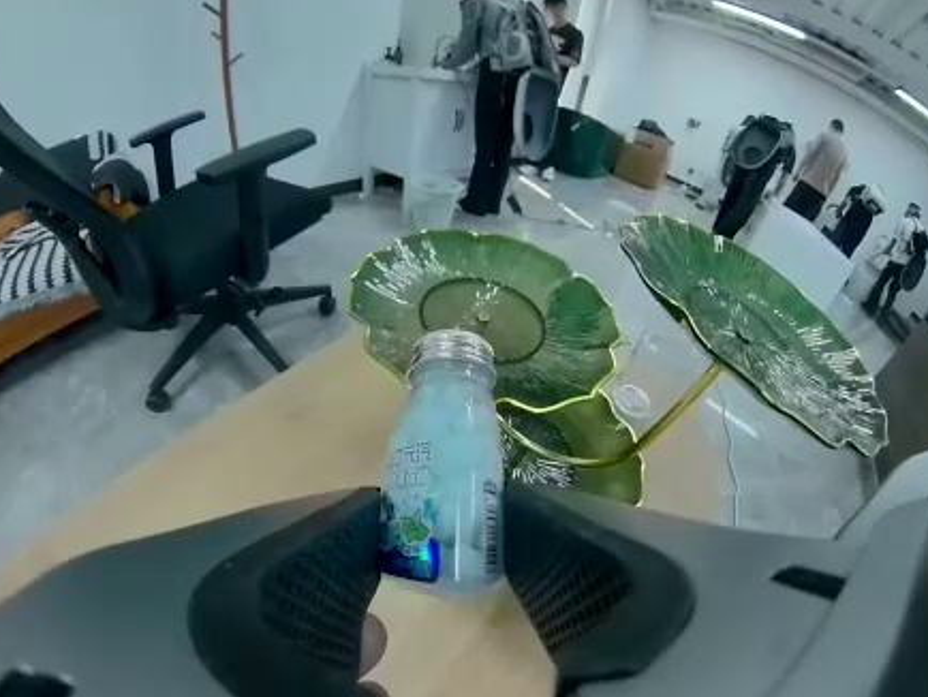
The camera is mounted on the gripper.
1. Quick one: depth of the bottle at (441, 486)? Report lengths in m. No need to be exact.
0.09
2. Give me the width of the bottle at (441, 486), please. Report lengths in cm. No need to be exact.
4
